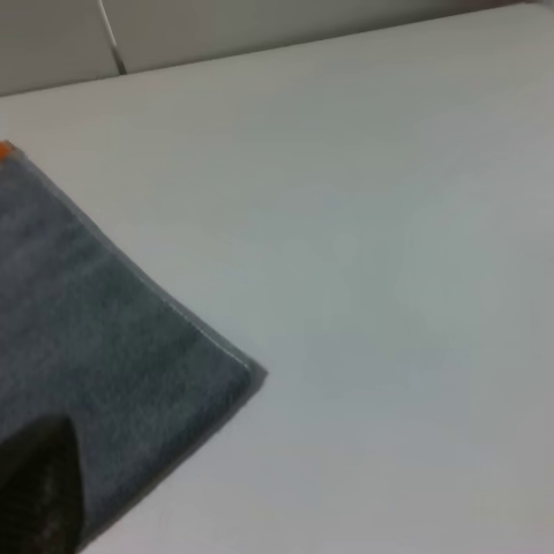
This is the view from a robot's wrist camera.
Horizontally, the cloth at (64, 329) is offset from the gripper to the left.
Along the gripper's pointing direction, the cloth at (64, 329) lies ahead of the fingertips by 31.2 cm.
